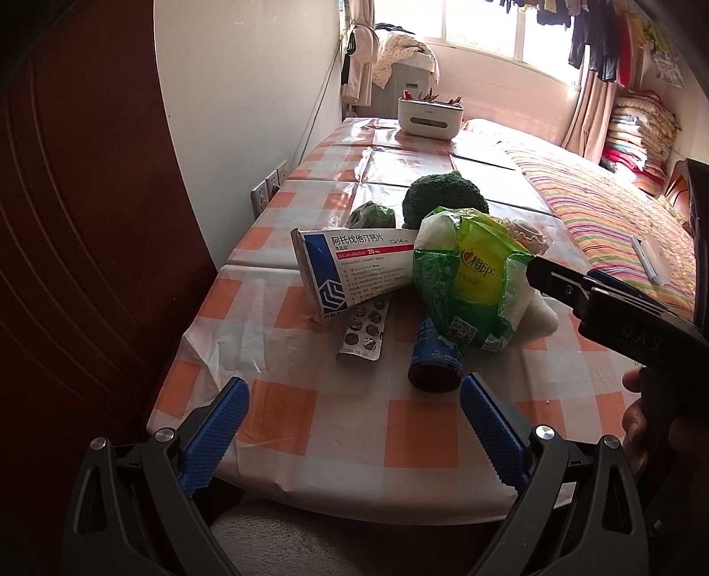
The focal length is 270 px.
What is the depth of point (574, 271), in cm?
10.7
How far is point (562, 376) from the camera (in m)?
0.208
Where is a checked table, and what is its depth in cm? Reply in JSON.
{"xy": [310, 426], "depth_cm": 18.9}
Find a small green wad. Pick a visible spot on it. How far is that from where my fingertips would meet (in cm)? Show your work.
Where the fingertips would meet: pixel (353, 372), depth ≈ 13.1 cm
Small green wad: pixel (370, 215), depth ≈ 28.3 cm
Ahead = object depth − fingertip depth = 28.3 − 13.1 = 15.2 cm
Right of the fingertips ≈ 1.8 cm
Down from the fingertips ≈ -12.7 cm
Distance = √(ahead² + right² + down²) = √(15.2² + 1.8² + (-12.7)²) = 19.9 cm
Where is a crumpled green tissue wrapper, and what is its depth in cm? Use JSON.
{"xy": [470, 275], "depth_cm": 18.7}
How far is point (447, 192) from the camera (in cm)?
26.5
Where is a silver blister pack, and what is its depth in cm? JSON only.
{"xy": [366, 333], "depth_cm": 22.9}
